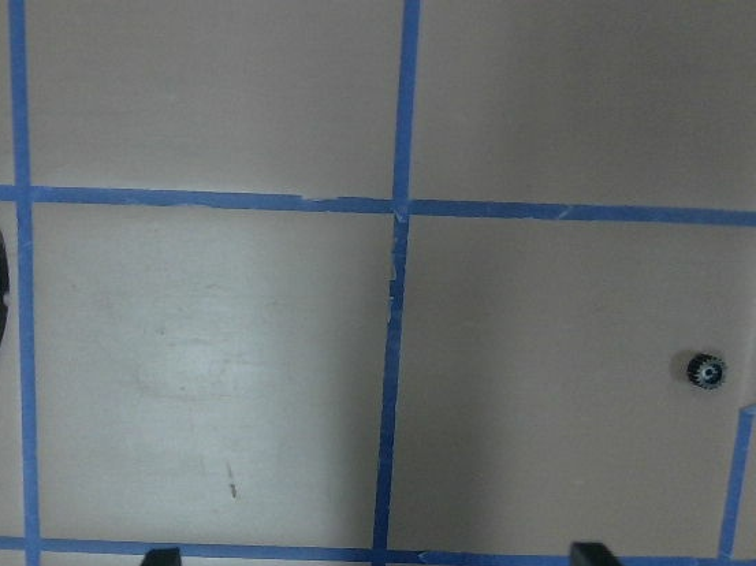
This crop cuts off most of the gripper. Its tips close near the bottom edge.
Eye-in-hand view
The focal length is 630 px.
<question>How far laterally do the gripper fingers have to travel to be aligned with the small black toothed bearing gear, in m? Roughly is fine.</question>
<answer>About 0.24 metres to the right, I think.</answer>
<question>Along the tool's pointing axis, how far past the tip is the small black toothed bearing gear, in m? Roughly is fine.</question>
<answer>Something like 0.26 metres.</answer>
